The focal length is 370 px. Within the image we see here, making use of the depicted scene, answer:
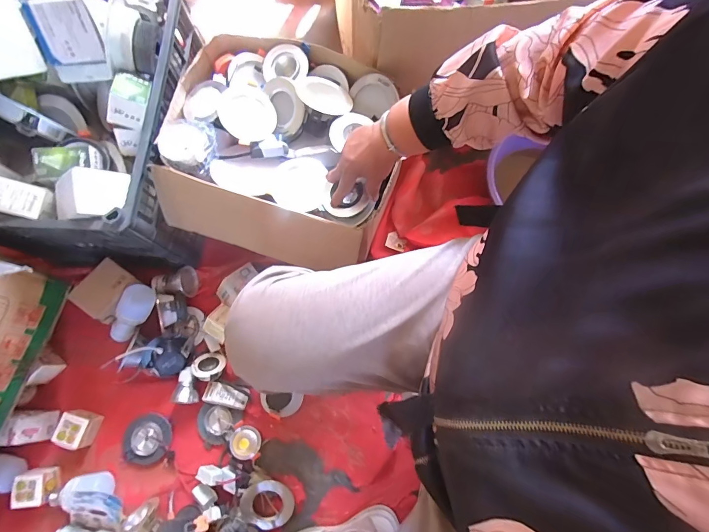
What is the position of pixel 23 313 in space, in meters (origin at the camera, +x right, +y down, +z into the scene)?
(-0.563, 0.080, 0.622)

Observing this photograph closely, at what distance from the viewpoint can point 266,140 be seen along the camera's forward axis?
25.41 inches

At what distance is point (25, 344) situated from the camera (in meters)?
0.626

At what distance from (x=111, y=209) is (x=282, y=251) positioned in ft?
0.887

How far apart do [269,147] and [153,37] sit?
0.264 m

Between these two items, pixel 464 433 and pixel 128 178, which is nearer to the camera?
pixel 464 433

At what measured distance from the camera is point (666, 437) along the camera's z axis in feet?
0.506

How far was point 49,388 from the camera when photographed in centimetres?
75.8

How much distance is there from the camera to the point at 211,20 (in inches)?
42.94

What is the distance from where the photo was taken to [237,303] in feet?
1.154

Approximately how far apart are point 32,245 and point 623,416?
0.978 metres

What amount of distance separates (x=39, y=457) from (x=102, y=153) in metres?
0.624

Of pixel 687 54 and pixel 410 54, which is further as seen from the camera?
pixel 410 54

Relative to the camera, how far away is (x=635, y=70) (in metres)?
0.204

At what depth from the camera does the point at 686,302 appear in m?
0.157

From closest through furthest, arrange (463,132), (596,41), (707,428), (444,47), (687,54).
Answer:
(707,428) < (687,54) < (596,41) < (463,132) < (444,47)

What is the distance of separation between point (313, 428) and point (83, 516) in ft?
1.480

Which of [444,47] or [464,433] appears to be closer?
[464,433]

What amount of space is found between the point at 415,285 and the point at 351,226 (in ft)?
0.773

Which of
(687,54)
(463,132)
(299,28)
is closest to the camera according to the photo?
(687,54)

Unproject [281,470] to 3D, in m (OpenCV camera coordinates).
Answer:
(-0.145, 0.409, 0.732)

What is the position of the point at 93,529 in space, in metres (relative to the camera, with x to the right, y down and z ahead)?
(-0.492, 0.497, 0.688)

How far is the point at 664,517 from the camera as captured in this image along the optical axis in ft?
0.498
